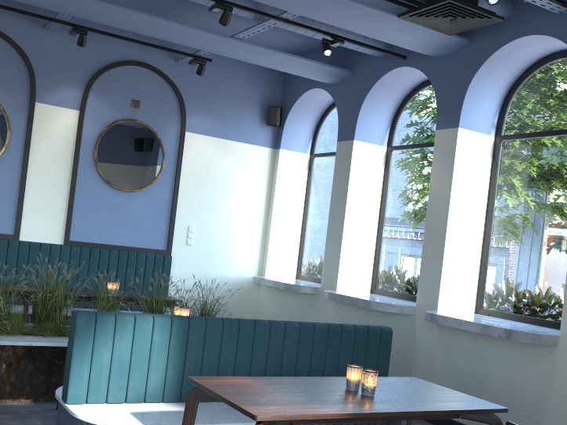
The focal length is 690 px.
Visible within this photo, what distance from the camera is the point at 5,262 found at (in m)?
7.42

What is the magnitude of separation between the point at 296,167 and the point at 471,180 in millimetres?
3214

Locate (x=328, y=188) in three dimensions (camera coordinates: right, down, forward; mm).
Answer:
(580, -304, 8914)

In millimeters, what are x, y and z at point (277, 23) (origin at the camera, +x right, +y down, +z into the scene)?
(-59, -1764, 6560)

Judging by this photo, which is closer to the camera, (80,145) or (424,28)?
(424,28)

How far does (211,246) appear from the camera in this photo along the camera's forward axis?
875 centimetres

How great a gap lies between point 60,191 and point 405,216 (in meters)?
3.85

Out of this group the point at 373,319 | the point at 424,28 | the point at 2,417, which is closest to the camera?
the point at 2,417

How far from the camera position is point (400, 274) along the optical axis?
7519 mm

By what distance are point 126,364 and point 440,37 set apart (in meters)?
4.10

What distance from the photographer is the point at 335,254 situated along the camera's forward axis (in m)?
7.74

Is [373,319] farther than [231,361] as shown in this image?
Yes

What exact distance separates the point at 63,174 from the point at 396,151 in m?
3.75

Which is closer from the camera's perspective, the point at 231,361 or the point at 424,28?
the point at 231,361

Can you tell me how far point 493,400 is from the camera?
5.60 m

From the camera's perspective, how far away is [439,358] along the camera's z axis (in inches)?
243

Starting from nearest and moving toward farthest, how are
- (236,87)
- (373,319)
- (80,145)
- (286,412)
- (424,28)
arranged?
(286,412) < (424,28) < (373,319) < (80,145) < (236,87)

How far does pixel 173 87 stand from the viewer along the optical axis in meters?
8.43

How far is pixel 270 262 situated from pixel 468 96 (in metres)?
3.70

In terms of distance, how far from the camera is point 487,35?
620 cm

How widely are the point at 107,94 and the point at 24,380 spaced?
385 cm

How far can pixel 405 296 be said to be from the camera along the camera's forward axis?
7380 mm

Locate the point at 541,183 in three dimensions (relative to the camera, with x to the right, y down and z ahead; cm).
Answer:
(225, -25, 610)
